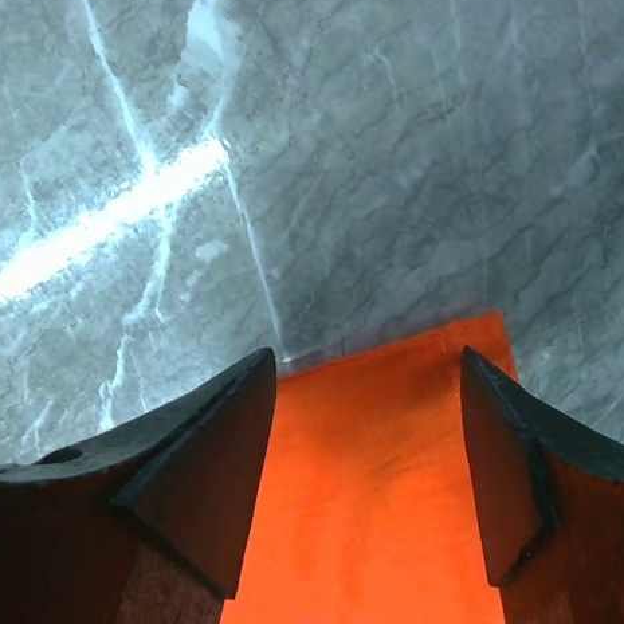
What's the fingertip-to-target distance if the target is the orange cloth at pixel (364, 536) in metres?
0.073 metres.
